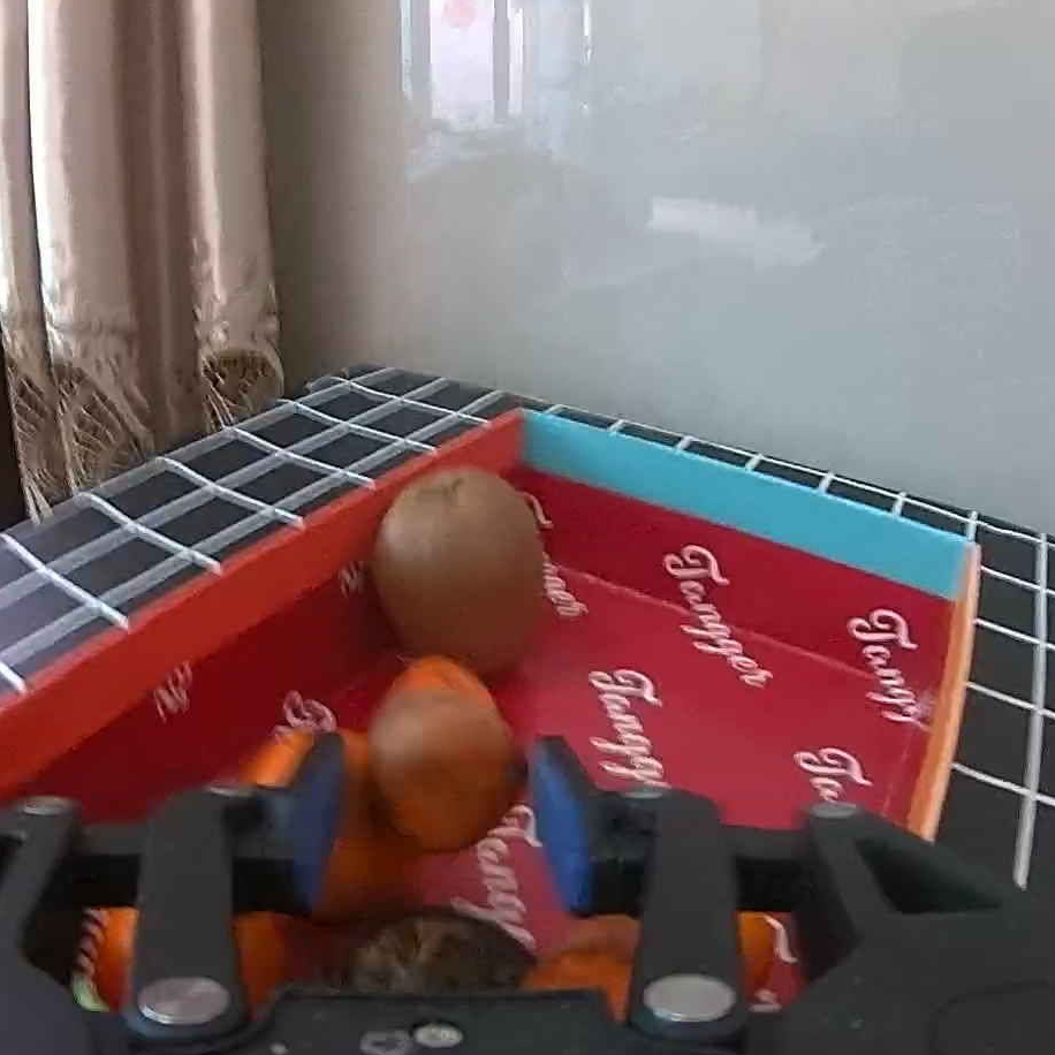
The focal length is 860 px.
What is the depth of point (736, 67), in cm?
38.3
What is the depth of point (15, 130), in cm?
47.9
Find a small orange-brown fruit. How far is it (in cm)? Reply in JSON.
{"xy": [456, 566], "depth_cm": 23.0}
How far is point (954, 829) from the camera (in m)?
0.201
